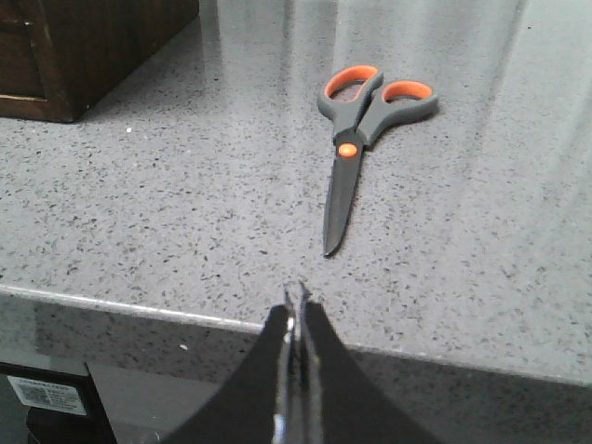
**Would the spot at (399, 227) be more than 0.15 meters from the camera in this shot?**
Yes

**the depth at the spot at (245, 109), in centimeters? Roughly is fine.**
31 centimeters

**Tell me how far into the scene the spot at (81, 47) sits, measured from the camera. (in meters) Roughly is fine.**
0.28 meters

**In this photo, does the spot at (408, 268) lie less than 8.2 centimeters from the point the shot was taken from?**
No

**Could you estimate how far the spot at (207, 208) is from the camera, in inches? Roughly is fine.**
9 inches

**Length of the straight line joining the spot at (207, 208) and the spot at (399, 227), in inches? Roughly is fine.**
4 inches

